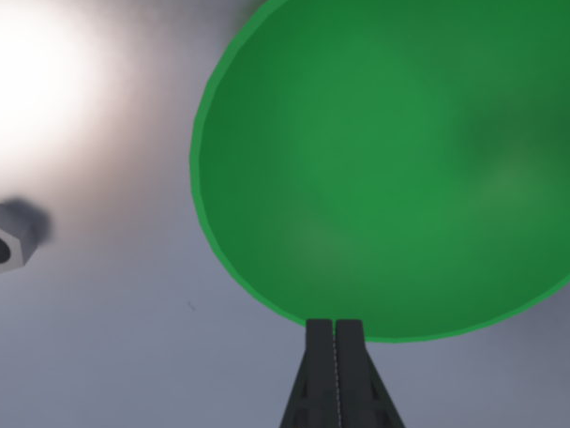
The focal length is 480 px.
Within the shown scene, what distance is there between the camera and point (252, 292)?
0.579ft

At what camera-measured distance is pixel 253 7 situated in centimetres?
16.0

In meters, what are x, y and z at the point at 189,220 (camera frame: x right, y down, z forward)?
(-0.042, 0.003, 0.208)

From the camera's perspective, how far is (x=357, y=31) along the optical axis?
0.155 meters

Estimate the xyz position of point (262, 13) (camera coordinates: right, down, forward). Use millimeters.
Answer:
(-6, -51, 122)

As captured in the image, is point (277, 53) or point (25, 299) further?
point (25, 299)

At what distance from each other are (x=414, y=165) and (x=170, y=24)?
0.104 meters

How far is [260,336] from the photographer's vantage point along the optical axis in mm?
249

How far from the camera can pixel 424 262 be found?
19.9 centimetres

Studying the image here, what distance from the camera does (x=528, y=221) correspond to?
18.1 centimetres

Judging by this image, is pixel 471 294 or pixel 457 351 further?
pixel 457 351

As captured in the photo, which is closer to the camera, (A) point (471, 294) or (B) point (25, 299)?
(A) point (471, 294)

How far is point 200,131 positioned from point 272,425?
217 millimetres

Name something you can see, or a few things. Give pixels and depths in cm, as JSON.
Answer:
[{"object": "bowl", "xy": [399, 156], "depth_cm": 18.4}, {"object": "nut", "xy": [13, 235], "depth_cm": 19.9}]

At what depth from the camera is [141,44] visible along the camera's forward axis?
0.548ft

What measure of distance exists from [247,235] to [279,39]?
0.071 m

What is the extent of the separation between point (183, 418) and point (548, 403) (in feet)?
0.709

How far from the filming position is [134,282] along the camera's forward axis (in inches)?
9.04
